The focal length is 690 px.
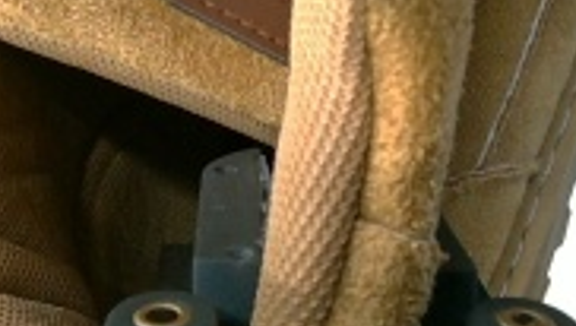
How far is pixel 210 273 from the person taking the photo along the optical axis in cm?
7.9

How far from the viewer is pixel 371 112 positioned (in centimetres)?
7.1

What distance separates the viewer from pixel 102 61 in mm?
93

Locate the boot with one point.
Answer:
(99, 74)

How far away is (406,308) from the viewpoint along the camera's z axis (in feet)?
0.24

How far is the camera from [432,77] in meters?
0.07
